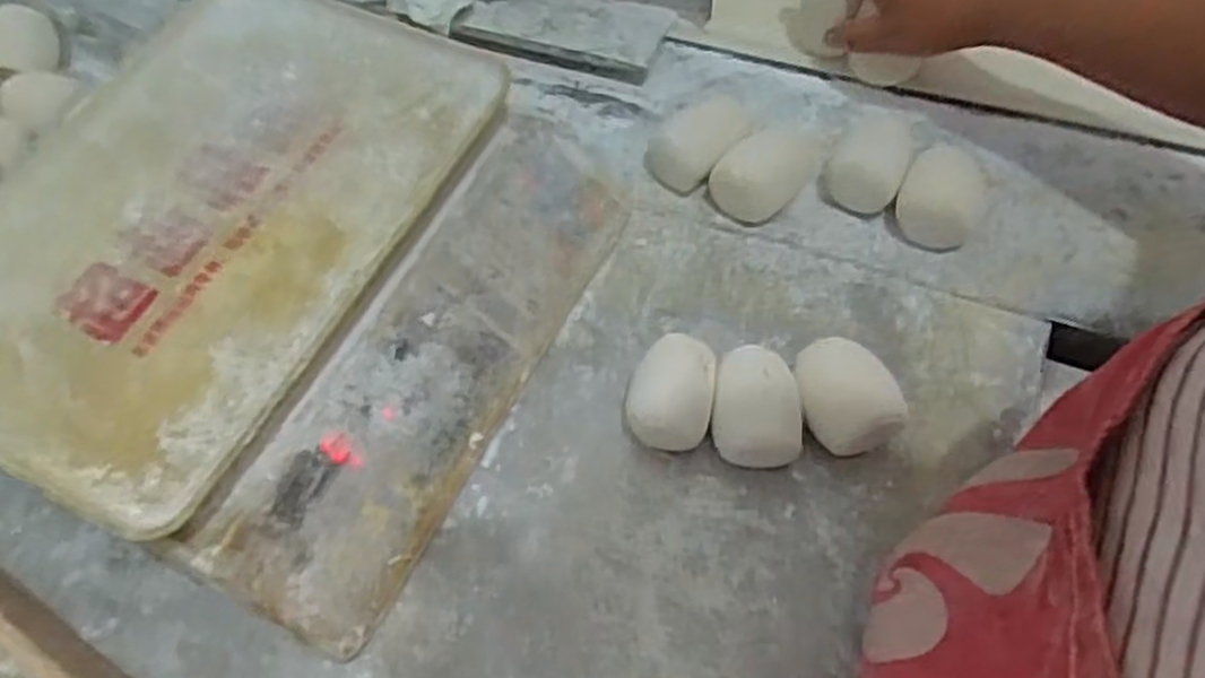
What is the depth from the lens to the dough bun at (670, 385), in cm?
52.1
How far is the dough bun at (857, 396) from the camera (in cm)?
51.5
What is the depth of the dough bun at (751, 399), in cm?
51.3
